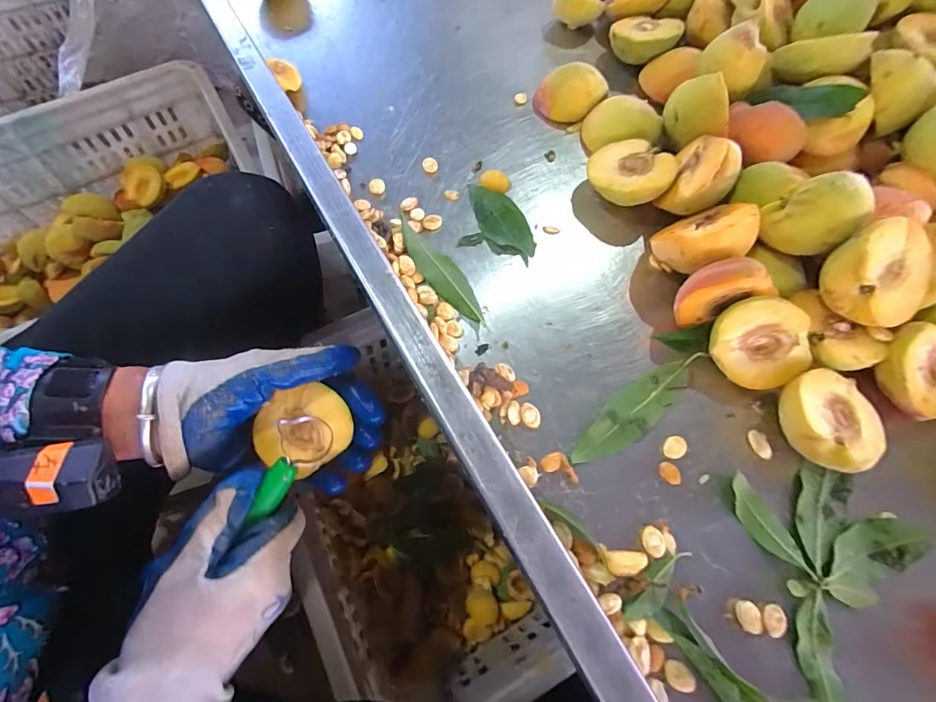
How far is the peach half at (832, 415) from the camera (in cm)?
28.0
